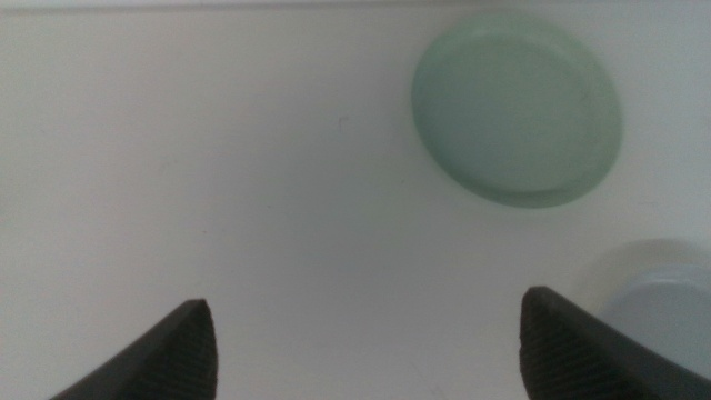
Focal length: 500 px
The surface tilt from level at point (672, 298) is 7 degrees.
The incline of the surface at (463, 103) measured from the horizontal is 2 degrees.
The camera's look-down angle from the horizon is 70 degrees.
